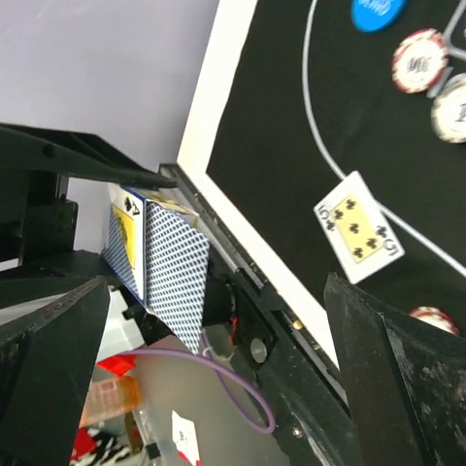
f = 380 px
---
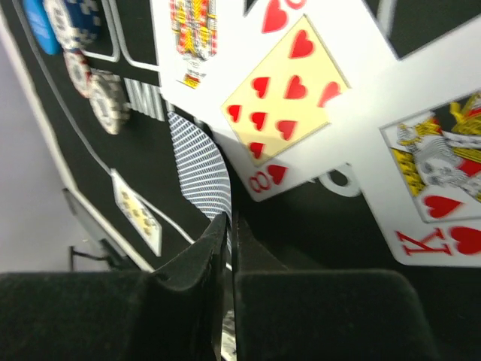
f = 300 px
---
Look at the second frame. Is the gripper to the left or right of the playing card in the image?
right
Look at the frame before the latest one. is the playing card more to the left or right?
right
